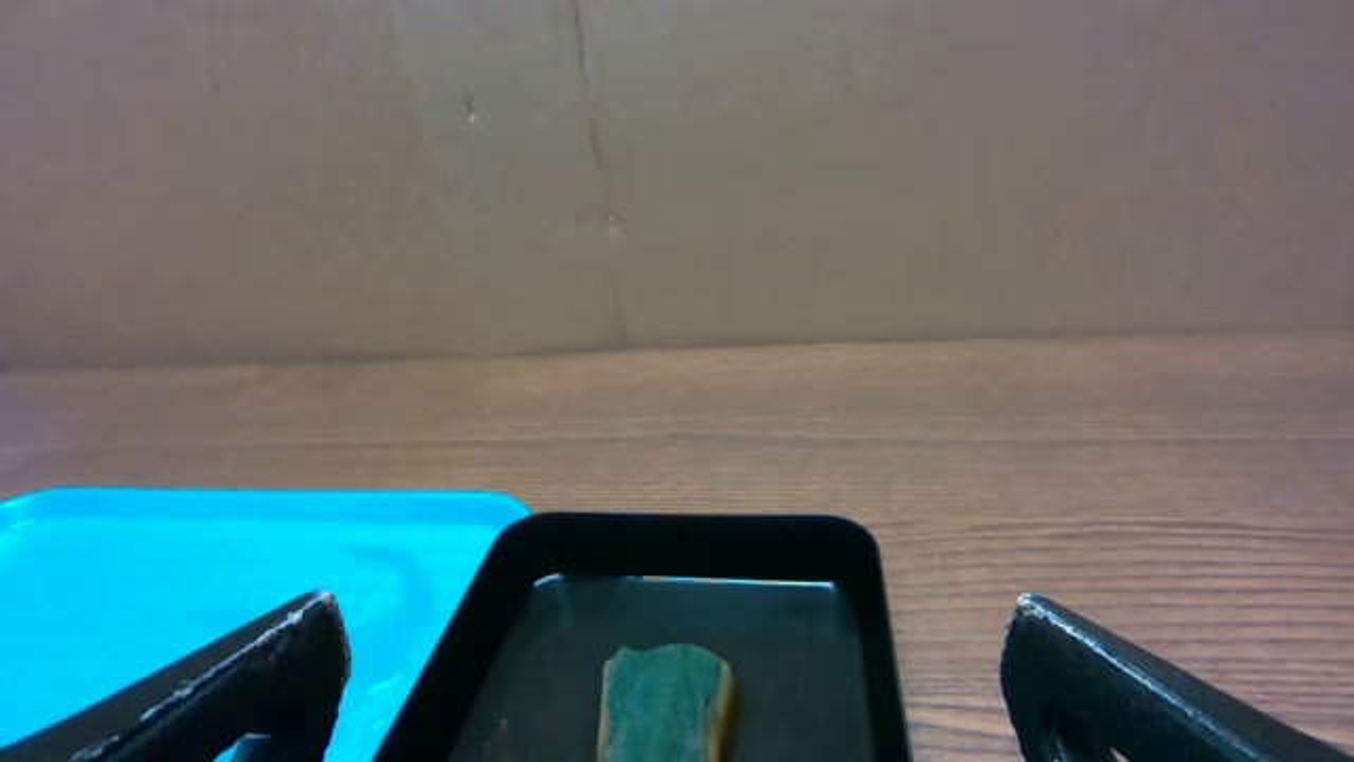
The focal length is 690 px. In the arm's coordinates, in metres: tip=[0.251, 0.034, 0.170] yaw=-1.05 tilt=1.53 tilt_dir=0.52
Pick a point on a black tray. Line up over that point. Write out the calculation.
Black tray: at (599, 583)
Going straight down, the gripper lands: below the picture
Gap right in the picture: about -0.058 m
Gap up in the picture: about 0.207 m
Picture right, in the arm's axes = (cos(yaw), sin(yaw)) = (cos(-1.05), sin(-1.05)) = (0.498, -0.867)
Picture up, in the arm's axes = (-sin(yaw), cos(yaw)) = (0.867, 0.498)
Move = gap right * picture right + gap up * picture up = -0.058 * (0.498, -0.867) + 0.207 * (0.867, 0.498) = (0.151, 0.153) m
New position = tip + move = (0.251, 0.034) + (0.151, 0.153) = (0.402, 0.187) m
Distance to move = sqrt(0.151^2 + 0.153^2) = 0.215 m
Lined up to begin with (within 0.02 m)? 0.215 >= 0.02, so no
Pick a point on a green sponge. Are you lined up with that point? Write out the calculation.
Green sponge: at (669, 680)
Going straight down, the gripper lands: below the picture
Gap right in the picture: about -0.017 m
Gap up in the picture: about 0.117 m
Picture right, in the arm's axes = (cos(yaw), sin(yaw)) = (cos(-1.05), sin(-1.05)) = (0.498, -0.867)
Picture up, in the arm's axes = (-sin(yaw), cos(yaw)) = (0.867, 0.498)
Move = gap right * picture right + gap up * picture up = -0.017 * (0.498, -0.867) + 0.117 * (0.867, 0.498) = (0.093, 0.073) m
New position = tip + move = (0.251, 0.034) + (0.093, 0.073) = (0.344, 0.107) m
Distance to move = sqrt(0.093^2 + 0.073^2) = 0.118 m
Lined up (within 0.02 m)? 0.118 >= 0.02, so no
